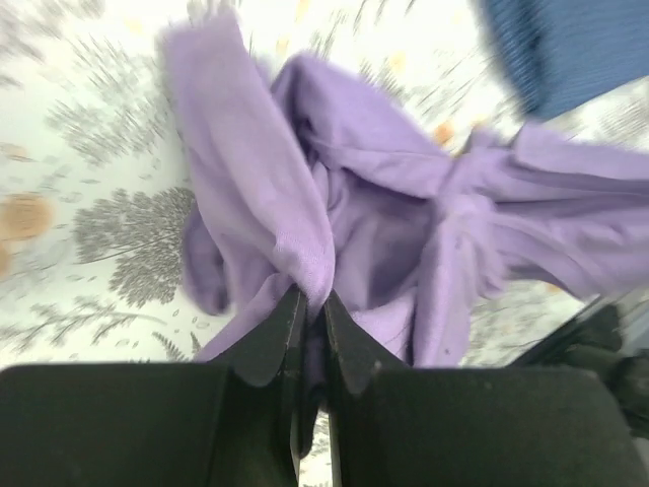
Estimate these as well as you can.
| the spot at pixel (95, 50) camera range | 26.6 cm |
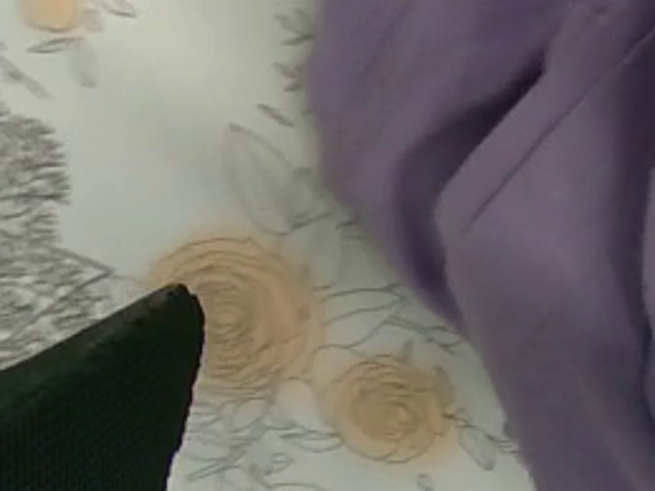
| the spot at pixel (309, 261) camera range | 22.4 cm |
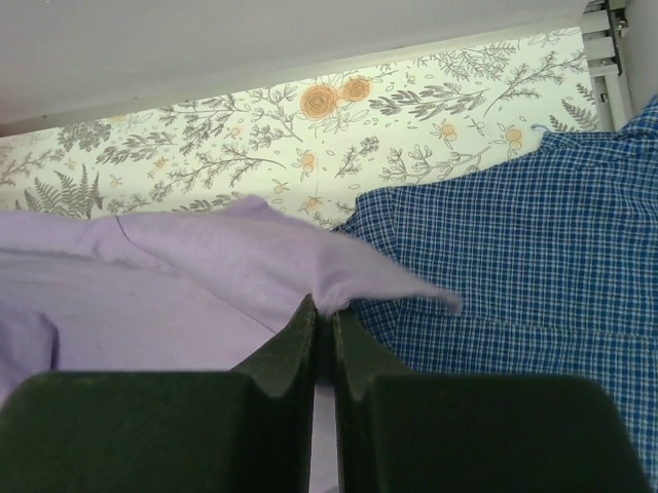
| the spot at pixel (437, 151) camera range | 37.6 cm |
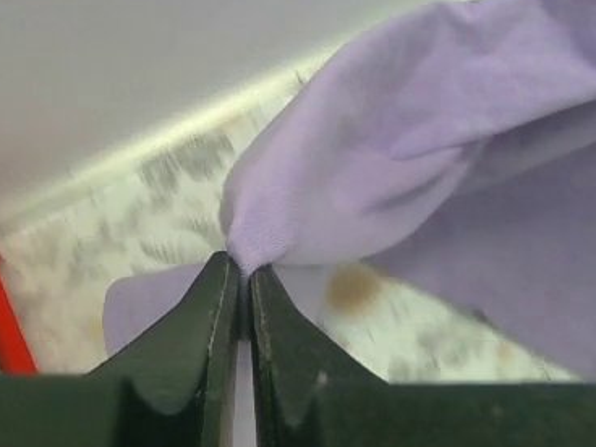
| the spot at pixel (438, 295) camera range | 49.1 cm |
